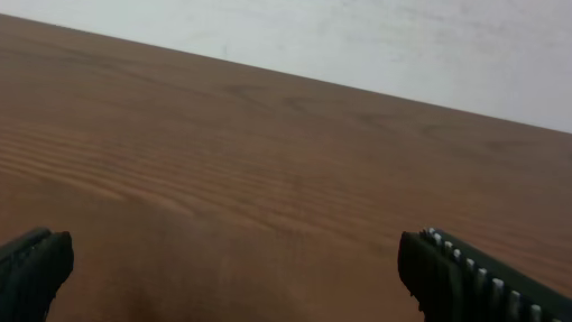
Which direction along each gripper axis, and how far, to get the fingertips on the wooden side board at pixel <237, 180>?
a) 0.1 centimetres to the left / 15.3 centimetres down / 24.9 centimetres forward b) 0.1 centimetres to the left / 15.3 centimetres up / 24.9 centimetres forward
a
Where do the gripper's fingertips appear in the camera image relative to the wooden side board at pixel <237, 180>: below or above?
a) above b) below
b
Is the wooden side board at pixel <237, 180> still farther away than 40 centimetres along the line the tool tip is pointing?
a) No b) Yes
a
